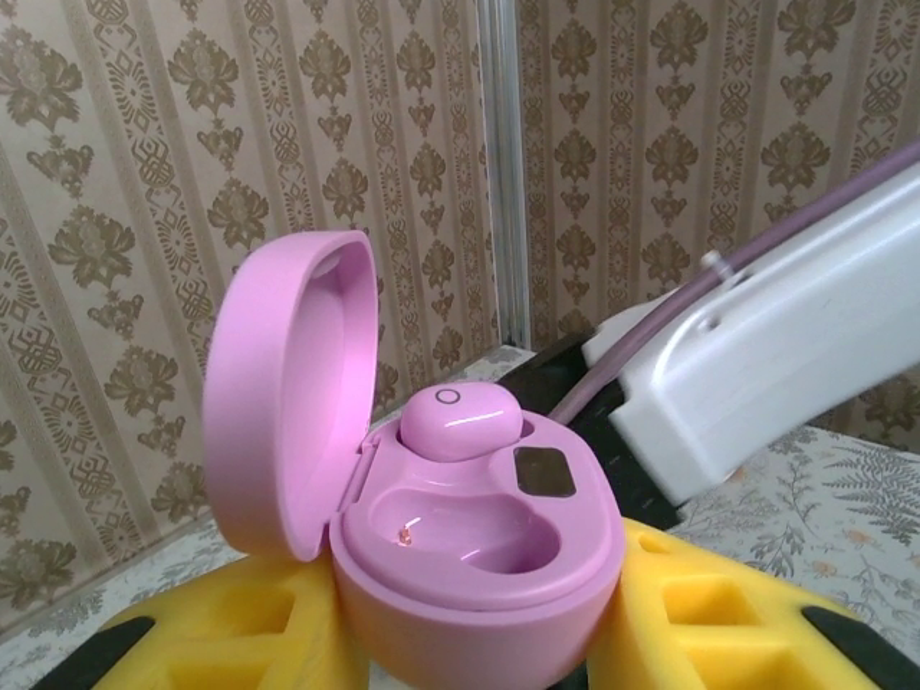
end effector tip to the pink charging case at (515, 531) distance	21 millimeters.
the pink earbud camera distance	88 millimeters.
the pink earbud alignment move from the tool axis	Left: 3 millimeters, up: 22 millimeters.
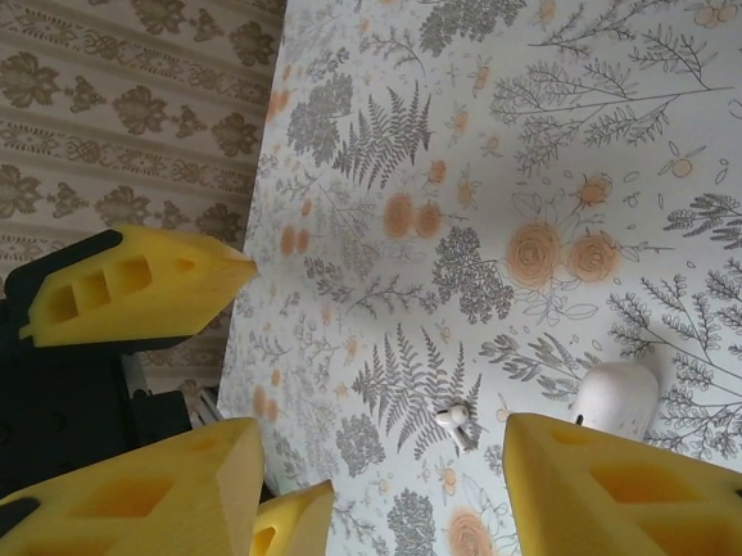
end effector tip to the white charging case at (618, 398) distance	178 millimeters.
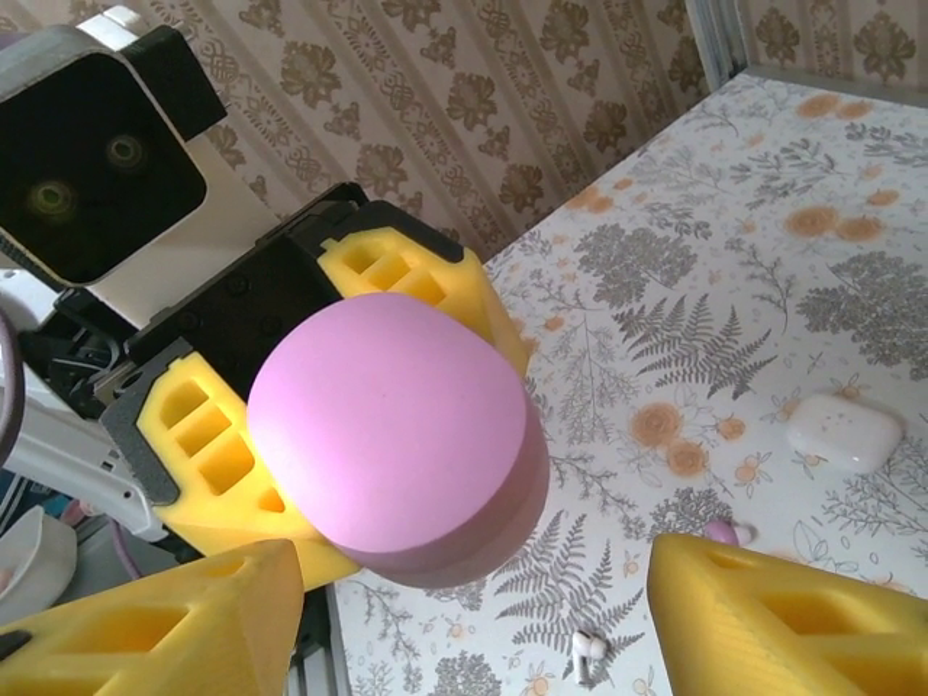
end effector tip to the white earbud at (587, 645) distance	324 millimeters.
